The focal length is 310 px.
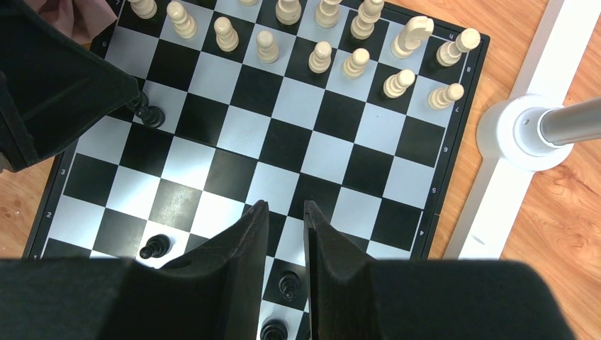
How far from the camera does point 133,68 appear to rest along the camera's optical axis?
0.219 metres

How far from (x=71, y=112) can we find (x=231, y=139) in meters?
0.095

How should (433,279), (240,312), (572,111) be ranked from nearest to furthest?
(433,279) → (240,312) → (572,111)

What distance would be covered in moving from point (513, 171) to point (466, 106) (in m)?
0.060

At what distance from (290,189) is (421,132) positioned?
106 mm

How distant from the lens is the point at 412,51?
0.217 metres

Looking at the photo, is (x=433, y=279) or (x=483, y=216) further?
(x=483, y=216)

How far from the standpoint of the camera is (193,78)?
0.724 ft

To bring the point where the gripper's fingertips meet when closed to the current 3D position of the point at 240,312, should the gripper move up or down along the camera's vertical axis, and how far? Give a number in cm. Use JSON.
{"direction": "down", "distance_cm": 1.8}

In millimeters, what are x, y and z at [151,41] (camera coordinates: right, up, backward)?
(-106, 92, -220)

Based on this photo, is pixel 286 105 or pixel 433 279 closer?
pixel 433 279

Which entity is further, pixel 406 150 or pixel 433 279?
pixel 406 150

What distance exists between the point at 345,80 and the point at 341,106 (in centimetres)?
2.0

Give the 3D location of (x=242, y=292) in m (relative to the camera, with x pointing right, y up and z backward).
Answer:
(-0.015, -0.033, -0.081)

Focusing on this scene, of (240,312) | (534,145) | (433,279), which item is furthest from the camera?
(534,145)

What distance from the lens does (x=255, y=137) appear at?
0.221 m

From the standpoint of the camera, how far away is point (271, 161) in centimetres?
22.1

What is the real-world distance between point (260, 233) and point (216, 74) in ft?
0.490

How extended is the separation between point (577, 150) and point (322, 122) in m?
0.214

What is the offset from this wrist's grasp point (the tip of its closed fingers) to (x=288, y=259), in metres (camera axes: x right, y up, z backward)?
(-0.001, -0.047, -0.072)

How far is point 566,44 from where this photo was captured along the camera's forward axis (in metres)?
0.232

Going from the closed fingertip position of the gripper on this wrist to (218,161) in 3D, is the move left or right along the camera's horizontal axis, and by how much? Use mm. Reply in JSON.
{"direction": "left", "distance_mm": 51}

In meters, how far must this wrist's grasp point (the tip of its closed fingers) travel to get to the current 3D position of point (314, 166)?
0.079

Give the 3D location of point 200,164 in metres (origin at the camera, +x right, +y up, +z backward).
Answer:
(-0.070, 0.003, -0.219)

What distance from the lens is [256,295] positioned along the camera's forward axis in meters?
0.109

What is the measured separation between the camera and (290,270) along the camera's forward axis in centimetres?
22.1

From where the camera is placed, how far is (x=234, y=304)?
7.2cm
